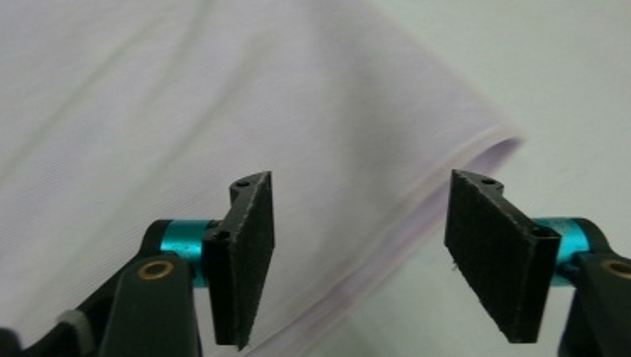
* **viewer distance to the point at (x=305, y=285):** 6 inches.
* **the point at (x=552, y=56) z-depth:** 7 inches.
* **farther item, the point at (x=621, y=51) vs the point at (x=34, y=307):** The point at (x=621, y=51).
